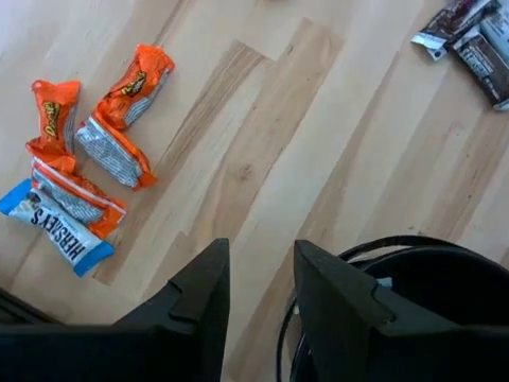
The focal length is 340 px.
forward reach from fingertips to the orange wrapper seen at (51, 148): 0.162 m.
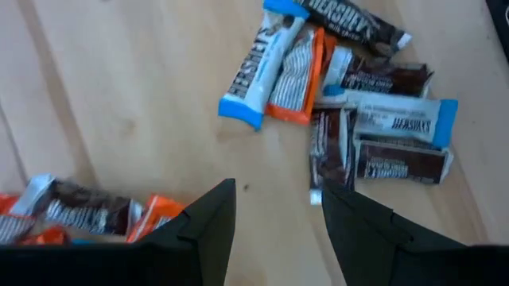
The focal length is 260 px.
forward reach from fingertips to the orange wrapper seen at (297, 83): 0.071 m.
